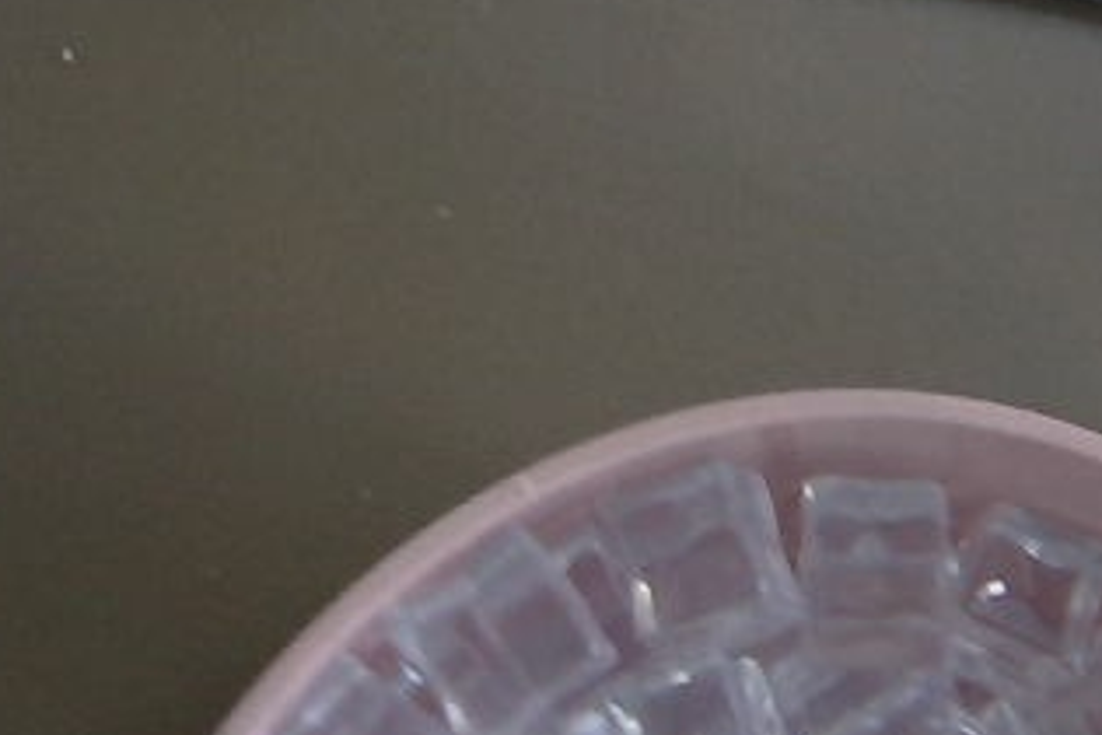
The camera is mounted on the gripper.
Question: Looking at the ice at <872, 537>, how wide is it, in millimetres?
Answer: Around 23 millimetres.

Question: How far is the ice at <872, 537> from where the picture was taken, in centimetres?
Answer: Around 23.6 centimetres.

